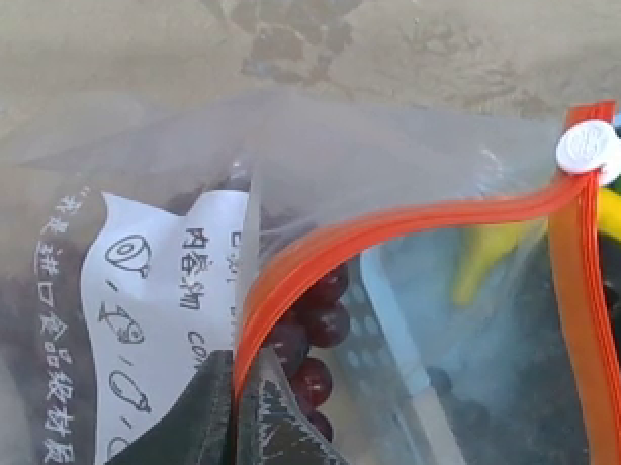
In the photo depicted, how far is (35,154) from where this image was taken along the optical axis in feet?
1.103

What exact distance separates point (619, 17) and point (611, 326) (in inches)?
11.48

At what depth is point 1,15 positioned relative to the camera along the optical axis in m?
0.345

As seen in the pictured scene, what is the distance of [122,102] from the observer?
14.22 inches

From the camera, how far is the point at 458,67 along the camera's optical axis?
0.446 m

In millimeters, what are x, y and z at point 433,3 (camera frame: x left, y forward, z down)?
(-70, 448, -130)

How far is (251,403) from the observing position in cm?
11.1

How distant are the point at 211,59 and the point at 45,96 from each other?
82 millimetres

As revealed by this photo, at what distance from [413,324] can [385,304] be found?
1.4 cm

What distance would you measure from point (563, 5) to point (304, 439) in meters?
0.455

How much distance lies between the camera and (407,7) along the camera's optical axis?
440mm

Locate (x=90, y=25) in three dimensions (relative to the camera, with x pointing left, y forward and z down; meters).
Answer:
(0.102, 0.362, -0.096)

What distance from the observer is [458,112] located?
1.439 ft

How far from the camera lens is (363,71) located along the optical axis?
41.9 centimetres
